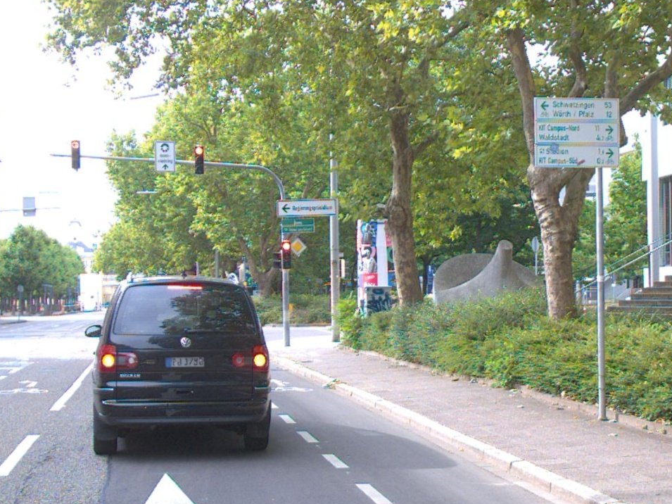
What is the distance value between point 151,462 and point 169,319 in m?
1.34

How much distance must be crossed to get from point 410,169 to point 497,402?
1203 centimetres

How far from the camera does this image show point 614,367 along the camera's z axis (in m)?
13.3

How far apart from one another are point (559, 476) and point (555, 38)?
815 cm

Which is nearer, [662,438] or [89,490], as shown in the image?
[89,490]

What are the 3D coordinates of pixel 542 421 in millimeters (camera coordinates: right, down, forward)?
(2394, 1870, 12944)

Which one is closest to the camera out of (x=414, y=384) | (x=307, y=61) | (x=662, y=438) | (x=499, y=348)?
(x=662, y=438)

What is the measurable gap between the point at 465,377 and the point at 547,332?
317 cm

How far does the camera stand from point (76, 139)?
114 ft

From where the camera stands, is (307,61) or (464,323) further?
(307,61)

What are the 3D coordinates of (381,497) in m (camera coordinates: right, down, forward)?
(0.35, 1.84, 8.88)

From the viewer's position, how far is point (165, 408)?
10449mm

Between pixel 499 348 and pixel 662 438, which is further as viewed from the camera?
pixel 499 348

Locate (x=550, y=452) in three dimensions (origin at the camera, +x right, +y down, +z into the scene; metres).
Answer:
(2.04, 1.82, 10.64)

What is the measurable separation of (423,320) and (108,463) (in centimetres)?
1121

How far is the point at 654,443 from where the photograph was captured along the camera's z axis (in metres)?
10.9

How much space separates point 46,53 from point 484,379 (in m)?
13.3

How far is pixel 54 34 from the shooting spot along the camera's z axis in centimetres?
2616

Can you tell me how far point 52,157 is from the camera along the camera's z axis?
3499cm

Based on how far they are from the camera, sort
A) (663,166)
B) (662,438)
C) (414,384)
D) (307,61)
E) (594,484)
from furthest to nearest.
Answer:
1. (663,166)
2. (307,61)
3. (414,384)
4. (662,438)
5. (594,484)

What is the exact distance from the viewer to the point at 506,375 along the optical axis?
55.0 ft

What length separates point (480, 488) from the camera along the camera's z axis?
9290 millimetres

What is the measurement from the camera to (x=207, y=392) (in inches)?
427
